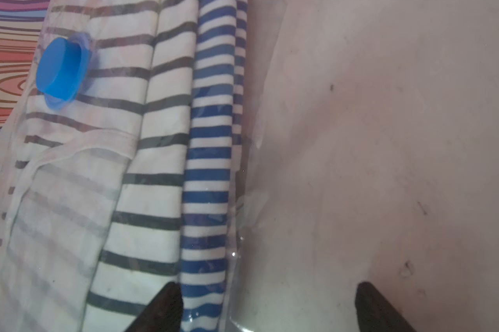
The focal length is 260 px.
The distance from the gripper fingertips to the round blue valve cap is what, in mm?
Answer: 174 mm
